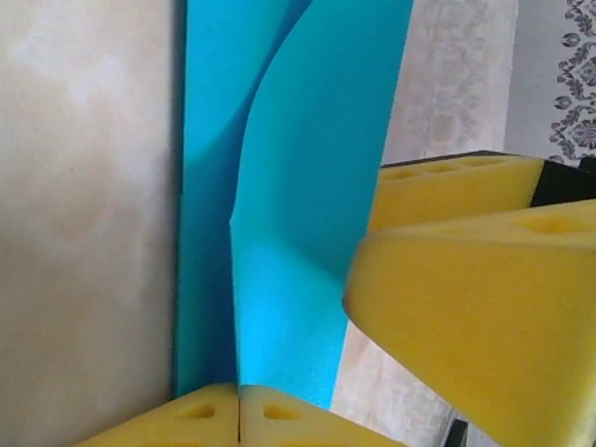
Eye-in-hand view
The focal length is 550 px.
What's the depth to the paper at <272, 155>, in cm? Around 9.6 centimeters.
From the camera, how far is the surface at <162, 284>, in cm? About 8.5 centimeters.
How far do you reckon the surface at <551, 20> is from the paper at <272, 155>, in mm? About 546 millimeters, straight-line.
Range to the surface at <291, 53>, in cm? The depth is 9.8 centimeters.
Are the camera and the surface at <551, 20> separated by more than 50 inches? no
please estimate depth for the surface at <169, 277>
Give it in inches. Close to 3.4 inches.
